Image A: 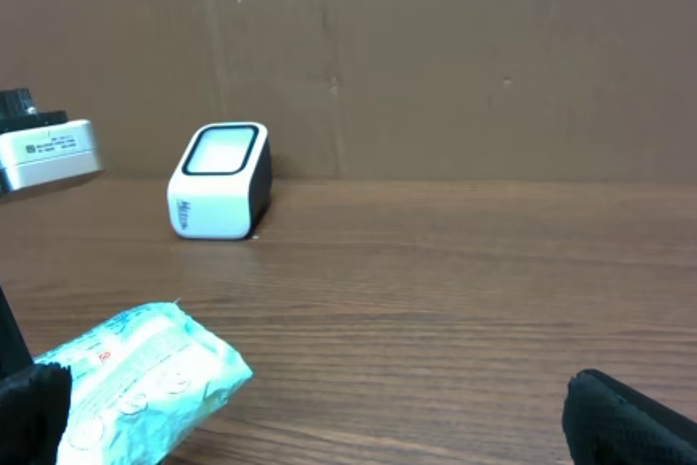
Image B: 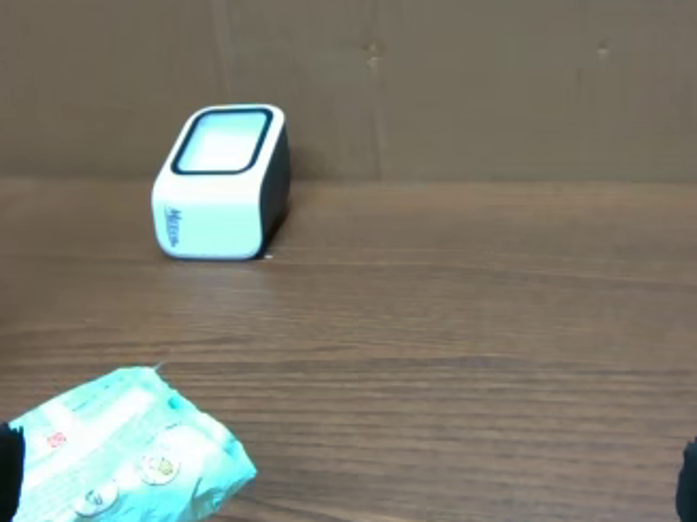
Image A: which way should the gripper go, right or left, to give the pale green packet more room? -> right
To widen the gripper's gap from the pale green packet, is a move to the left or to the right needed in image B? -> right
